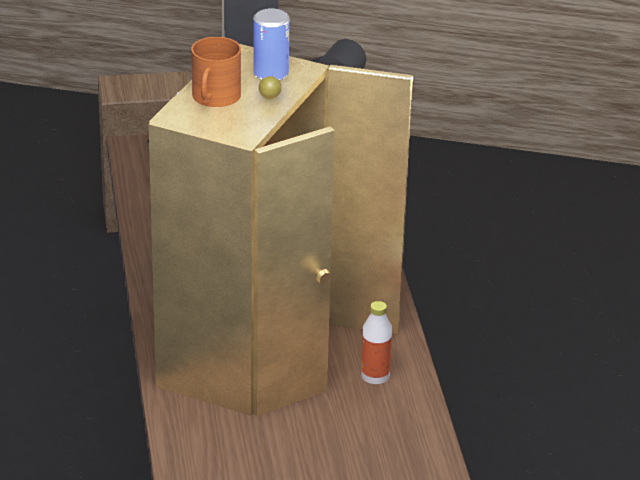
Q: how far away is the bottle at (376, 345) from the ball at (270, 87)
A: ~0.58 m
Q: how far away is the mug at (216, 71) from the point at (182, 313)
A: ~0.49 m
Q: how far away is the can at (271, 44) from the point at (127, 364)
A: ~2.03 m
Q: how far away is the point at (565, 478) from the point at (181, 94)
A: ~1.94 m
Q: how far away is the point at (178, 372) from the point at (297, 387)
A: ~0.23 m
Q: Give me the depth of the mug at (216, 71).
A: ~3.88 m
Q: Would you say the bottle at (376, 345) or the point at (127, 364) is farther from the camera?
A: The point at (127, 364)
